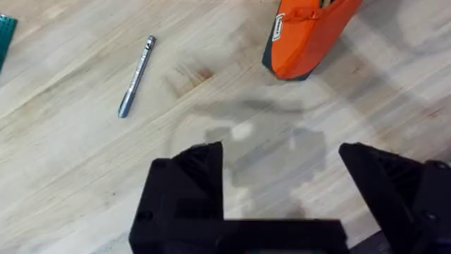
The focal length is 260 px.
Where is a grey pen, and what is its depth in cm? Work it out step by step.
Position in the image: (135, 76)
Edge pixels: (120, 117), (153, 36)
Span in pixels = √((153 − 120)² + (117 − 36)²) = 87 px
Physical span ≈ 14.3 cm
Distance = focal length × physical span / span in pixels = 260 × 14.3 / 87 = 42.7 cm
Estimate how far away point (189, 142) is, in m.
0.426
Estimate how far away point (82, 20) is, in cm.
42.9
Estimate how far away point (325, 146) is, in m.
0.416
